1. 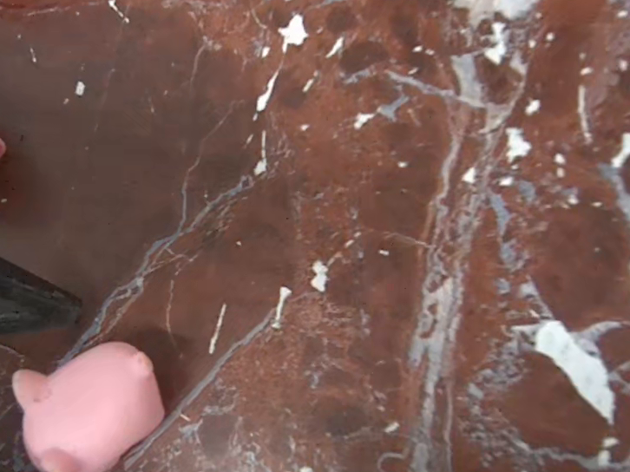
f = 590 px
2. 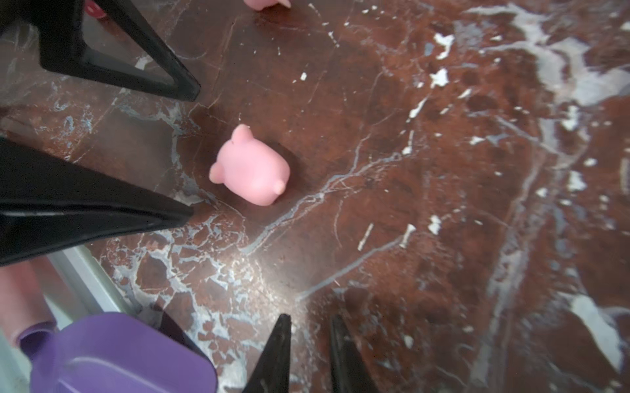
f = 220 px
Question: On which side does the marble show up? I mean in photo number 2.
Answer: right

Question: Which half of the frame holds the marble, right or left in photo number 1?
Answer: right

